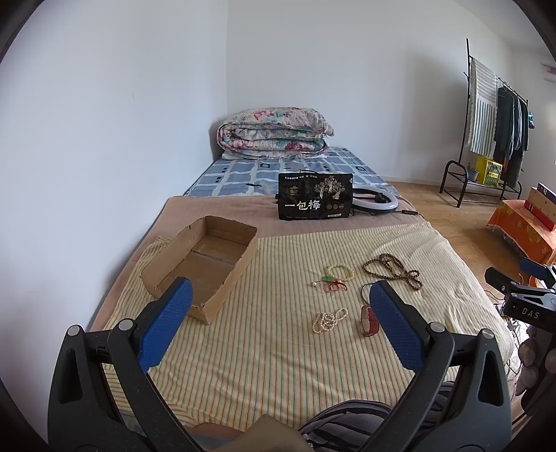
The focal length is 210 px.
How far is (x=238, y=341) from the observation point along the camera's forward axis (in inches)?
13.00

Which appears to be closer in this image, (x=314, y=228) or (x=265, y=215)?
(x=314, y=228)

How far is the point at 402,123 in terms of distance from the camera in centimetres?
164.5

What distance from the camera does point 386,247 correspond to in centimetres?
54.6

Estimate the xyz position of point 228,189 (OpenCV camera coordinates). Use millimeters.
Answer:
(-214, -131, 908)

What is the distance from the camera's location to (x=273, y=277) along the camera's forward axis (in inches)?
18.28

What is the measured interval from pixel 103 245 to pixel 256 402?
1.590ft

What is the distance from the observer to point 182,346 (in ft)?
1.008

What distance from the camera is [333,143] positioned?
5.848 ft

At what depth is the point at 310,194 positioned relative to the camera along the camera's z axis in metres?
0.653

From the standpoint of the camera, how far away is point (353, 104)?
1.592 m

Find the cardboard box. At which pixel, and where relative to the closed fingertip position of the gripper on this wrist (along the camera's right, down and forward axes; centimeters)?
(205, 264), offset (-17.4, 7.2, 35.5)

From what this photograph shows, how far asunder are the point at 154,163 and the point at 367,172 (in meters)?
1.114

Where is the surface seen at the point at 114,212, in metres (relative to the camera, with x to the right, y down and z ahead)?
(-0.436, -0.019, 0.448)

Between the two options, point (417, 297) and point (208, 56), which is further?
point (208, 56)

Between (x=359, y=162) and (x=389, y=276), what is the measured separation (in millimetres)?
1100

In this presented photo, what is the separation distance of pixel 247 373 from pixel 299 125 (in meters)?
1.278

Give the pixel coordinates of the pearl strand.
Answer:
(329, 320)

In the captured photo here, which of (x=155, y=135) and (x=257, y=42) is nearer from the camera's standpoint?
(x=155, y=135)
